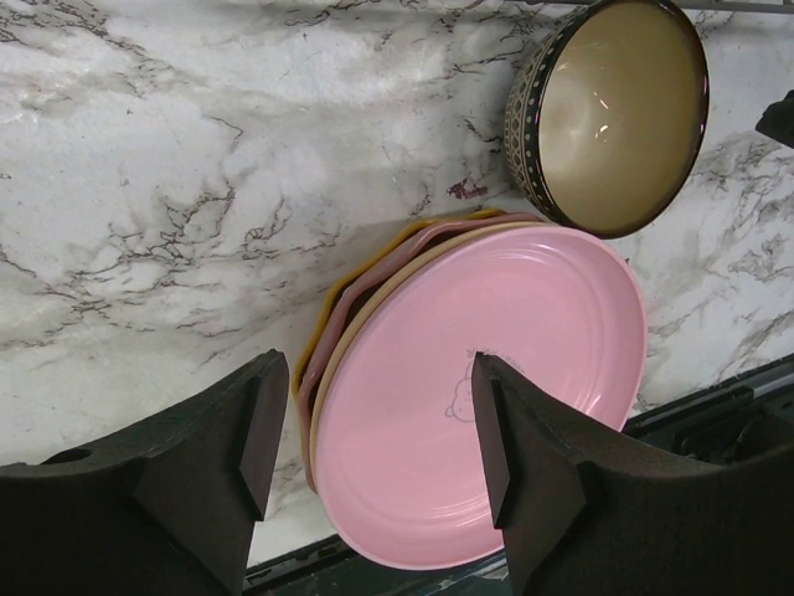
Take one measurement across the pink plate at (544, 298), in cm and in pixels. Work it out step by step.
Real size: about 18.9 cm
Edges: (336, 529), (614, 253)
Size in pixels = sqrt((614 - 336)^2 + (529 - 253)^2) = 392 px
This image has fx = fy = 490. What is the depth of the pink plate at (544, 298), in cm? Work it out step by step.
Distance = focal length * real size / size in pixels = 490 * 18.9 / 392 = 23.6 cm
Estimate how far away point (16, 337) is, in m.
0.209
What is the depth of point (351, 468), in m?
0.238
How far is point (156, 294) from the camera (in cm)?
22.7
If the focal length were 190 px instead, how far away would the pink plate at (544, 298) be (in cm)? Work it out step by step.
Distance = focal length * real size / size in pixels = 190 * 18.9 / 392 = 9.2 cm
